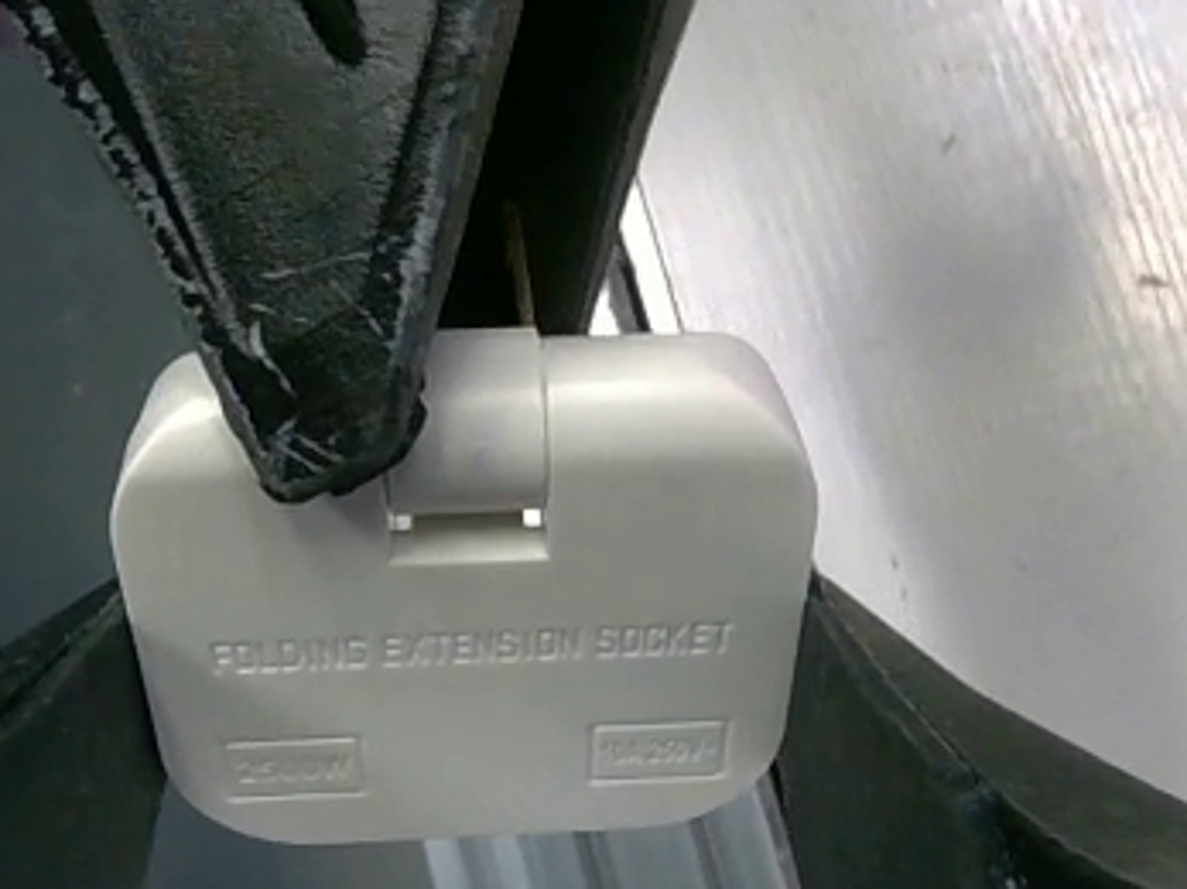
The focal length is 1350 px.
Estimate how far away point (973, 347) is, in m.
0.323
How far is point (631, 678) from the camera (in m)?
0.129
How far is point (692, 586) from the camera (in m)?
0.123
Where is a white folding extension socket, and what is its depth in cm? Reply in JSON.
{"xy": [531, 634], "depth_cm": 12.6}
